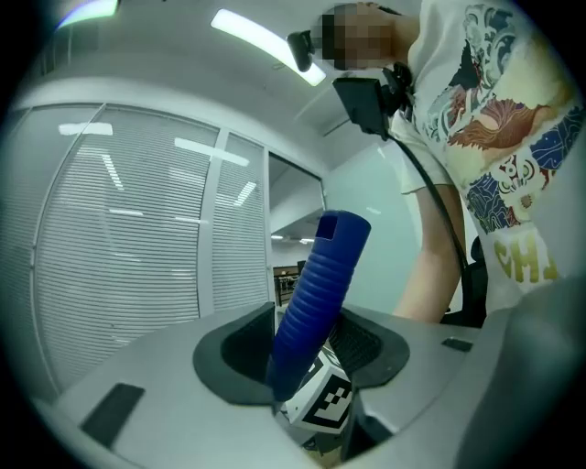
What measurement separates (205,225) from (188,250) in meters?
0.199

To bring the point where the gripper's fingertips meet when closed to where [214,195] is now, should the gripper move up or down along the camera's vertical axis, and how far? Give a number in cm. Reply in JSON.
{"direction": "up", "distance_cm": 34.3}

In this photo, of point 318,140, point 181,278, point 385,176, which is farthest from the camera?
point 318,140

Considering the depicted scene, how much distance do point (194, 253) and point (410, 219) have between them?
1927mm

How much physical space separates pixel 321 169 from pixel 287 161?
692 millimetres

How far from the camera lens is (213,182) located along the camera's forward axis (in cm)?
92.5

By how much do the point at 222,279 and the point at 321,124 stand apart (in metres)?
3.125

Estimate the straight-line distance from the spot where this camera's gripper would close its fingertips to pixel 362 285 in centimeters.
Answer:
167.4

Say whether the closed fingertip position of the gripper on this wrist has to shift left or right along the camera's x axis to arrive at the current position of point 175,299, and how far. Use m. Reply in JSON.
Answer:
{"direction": "left", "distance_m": 0.713}

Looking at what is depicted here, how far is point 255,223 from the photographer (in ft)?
3.637

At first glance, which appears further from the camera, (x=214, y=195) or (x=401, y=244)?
(x=401, y=244)

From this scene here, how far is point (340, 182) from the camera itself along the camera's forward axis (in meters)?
1.762

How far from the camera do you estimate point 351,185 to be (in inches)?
65.33

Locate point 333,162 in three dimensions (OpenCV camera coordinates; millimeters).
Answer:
(686, -1312, 2296)

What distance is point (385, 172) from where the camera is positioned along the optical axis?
137.6cm

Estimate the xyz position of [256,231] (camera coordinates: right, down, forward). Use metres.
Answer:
(-0.319, -0.027, 1.097)

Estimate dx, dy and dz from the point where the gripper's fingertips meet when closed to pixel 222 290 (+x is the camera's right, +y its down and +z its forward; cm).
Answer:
(-49.2, 32.1, 70.5)

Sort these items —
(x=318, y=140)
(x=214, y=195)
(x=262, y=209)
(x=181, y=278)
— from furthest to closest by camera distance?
(x=318, y=140)
(x=262, y=209)
(x=214, y=195)
(x=181, y=278)

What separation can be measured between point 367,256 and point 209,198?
1.653 meters

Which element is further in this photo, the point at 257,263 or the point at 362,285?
the point at 362,285

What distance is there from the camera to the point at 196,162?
85.6 centimetres

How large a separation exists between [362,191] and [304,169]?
0.807 metres

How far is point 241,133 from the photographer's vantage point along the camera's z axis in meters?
1.164

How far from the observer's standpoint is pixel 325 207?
190.9 centimetres

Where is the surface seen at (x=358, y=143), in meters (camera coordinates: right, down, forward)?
(1.051, -1.539, 1.957)

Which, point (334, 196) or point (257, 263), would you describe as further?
point (334, 196)

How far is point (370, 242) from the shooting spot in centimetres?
147.1
